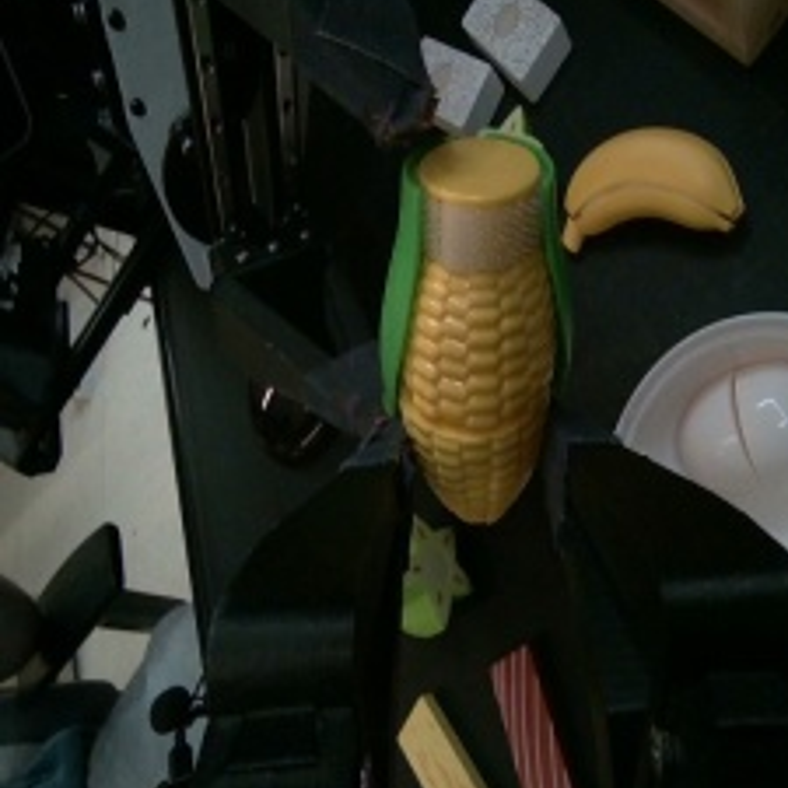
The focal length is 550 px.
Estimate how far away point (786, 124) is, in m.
0.266
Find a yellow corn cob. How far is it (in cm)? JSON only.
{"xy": [474, 397], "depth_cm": 10.9}
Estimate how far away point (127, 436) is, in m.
1.955
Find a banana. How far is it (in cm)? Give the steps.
Position in the image: (677, 176)
Edge pixels: (569, 194), (729, 172)
Size in pixels = √((729 - 569)² + (194 - 172)²) = 162 px
Actual size ≈ 7.9 cm
Distance from the camera = focal length × actual size / size in pixels = 550 × 7.9 / 162 = 26.8 cm
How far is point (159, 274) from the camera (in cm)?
62.0
